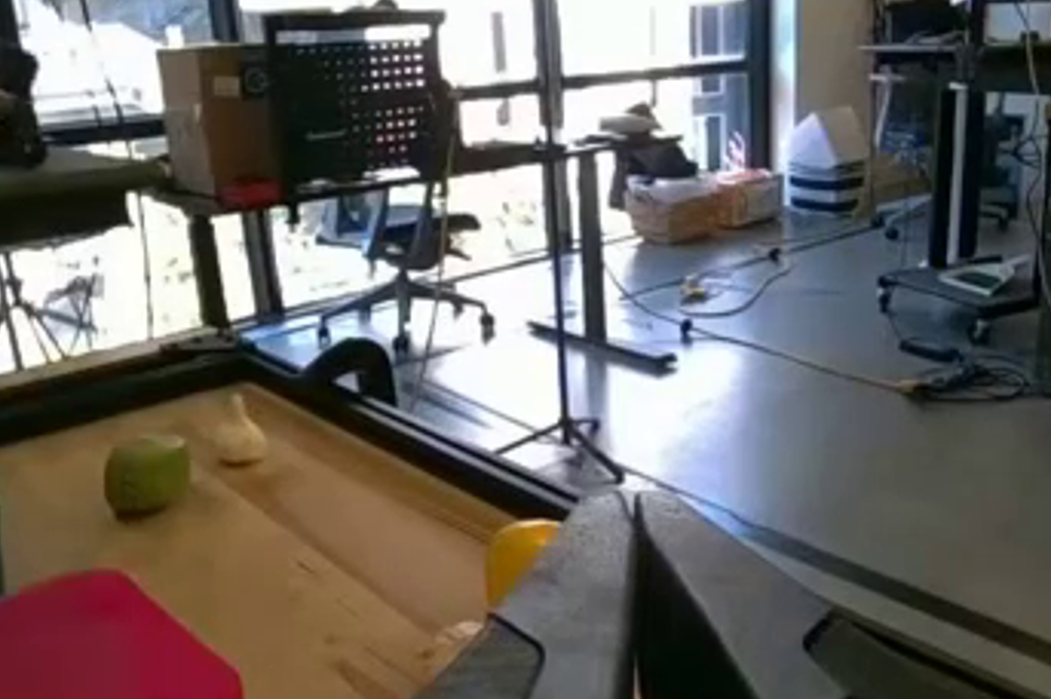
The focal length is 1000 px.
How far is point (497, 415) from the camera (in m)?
3.028
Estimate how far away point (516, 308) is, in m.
3.983
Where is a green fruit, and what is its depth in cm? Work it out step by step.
Location: (148, 467)
Edges: (105, 476), (188, 476)
Apparent span = 188 - 105 = 83 px
True span ~ 4.5 cm
Depth = focal length * true span / apparent span = 1000 * 4.5 / 83 = 54.2 cm
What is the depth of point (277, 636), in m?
0.441
